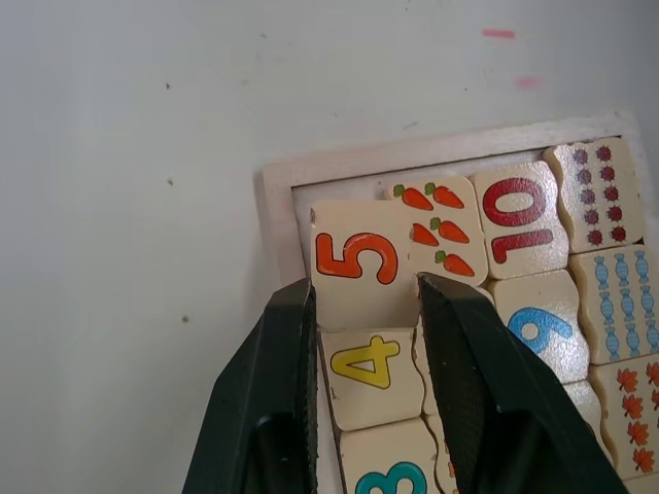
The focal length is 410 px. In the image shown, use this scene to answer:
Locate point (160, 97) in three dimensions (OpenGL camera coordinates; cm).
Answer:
(-5.3, 4.7, -12.6)

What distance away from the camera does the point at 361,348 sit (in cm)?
12.1

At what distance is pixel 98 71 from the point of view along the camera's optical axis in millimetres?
125

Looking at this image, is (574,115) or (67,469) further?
(574,115)

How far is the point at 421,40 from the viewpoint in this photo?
13.4cm

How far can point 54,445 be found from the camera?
0.382 feet

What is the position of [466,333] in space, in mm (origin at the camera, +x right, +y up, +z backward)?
(24, -15, -70)

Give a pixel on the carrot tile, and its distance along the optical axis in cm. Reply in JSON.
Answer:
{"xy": [439, 220], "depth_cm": 12.5}

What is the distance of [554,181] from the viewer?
12.9 cm

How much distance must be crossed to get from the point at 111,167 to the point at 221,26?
0.057 meters

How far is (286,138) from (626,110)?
0.383 ft

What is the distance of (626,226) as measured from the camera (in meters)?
0.131

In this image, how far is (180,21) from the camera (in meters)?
0.128

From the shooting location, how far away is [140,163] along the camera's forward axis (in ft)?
0.407

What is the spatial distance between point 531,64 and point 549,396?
0.395 feet

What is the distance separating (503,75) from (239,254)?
0.347 ft
